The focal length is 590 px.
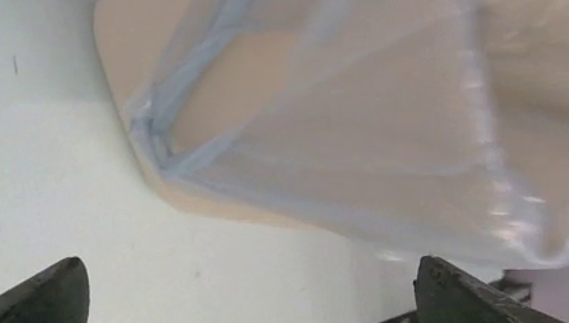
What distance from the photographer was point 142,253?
0.411 meters

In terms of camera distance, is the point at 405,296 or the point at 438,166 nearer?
the point at 438,166

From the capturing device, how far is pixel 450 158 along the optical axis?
21.5cm

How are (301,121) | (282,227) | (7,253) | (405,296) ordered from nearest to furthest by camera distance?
1. (301,121)
2. (7,253)
3. (282,227)
4. (405,296)

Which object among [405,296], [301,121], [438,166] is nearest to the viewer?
[438,166]

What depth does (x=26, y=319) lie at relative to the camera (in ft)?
0.346

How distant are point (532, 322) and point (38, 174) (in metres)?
0.327

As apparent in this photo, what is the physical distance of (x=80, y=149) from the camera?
1.252 feet

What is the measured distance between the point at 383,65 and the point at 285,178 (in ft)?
0.280

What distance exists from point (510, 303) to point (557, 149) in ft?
0.799

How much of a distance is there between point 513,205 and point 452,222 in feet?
0.078

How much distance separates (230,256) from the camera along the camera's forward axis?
467 millimetres

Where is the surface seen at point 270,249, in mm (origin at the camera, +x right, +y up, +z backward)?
(-13, -76, -498)

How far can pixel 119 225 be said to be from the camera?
39.9cm

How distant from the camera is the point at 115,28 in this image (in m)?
0.366

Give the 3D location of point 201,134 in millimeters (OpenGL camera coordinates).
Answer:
(-45, 14, -320)

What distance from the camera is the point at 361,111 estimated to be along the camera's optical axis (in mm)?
235

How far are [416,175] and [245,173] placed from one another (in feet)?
0.317

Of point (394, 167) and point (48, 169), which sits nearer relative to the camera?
point (394, 167)

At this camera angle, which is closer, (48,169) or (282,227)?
(48,169)

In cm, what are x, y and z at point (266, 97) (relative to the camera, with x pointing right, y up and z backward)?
(-0.9, 3.0, -28.2)

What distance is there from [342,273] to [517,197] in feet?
1.172

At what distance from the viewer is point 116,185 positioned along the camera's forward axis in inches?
15.73
